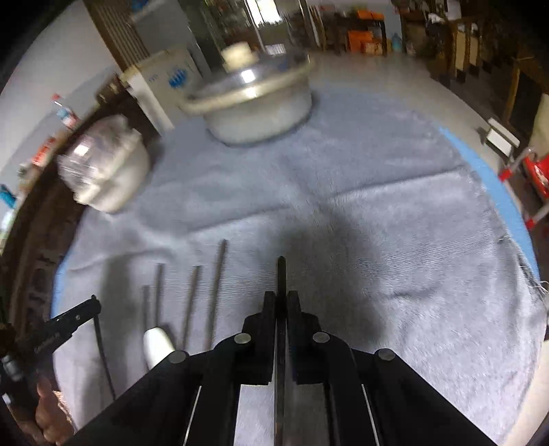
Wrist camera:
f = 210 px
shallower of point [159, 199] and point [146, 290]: Point [146, 290].
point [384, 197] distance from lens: 19 centimetres.
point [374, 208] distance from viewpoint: 19 centimetres.
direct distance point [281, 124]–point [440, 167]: 22 centimetres.
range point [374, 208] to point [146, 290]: 27 centimetres.
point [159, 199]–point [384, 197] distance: 31 centimetres.
